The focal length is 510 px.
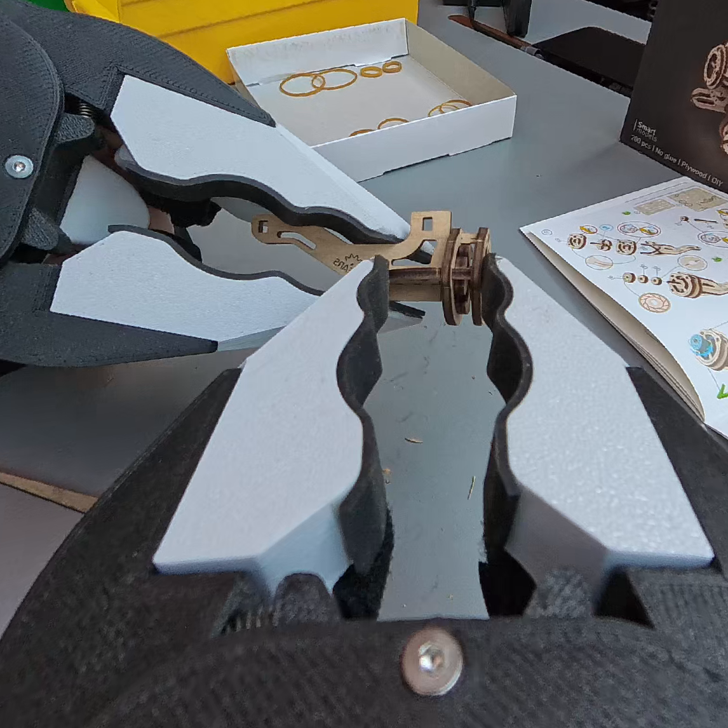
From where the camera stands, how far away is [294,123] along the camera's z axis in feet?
1.316

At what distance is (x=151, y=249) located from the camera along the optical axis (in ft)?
0.479

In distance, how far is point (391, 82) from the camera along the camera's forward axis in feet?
1.430

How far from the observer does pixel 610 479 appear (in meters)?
0.070

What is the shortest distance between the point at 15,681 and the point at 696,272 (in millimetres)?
291

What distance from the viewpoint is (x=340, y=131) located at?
0.389 metres

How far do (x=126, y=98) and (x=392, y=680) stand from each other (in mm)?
152

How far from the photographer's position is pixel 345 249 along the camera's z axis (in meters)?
0.167

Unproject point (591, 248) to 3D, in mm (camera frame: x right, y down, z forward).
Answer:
(133, -68, 274)

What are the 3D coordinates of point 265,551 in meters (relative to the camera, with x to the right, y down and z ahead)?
(-0.011, 0.022, 0.070)

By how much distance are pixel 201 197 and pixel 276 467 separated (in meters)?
0.108

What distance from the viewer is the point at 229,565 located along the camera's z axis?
0.228 ft

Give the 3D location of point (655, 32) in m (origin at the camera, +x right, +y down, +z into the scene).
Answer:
(0.190, -0.216, 0.285)

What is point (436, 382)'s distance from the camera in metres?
0.242

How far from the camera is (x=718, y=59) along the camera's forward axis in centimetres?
26.0
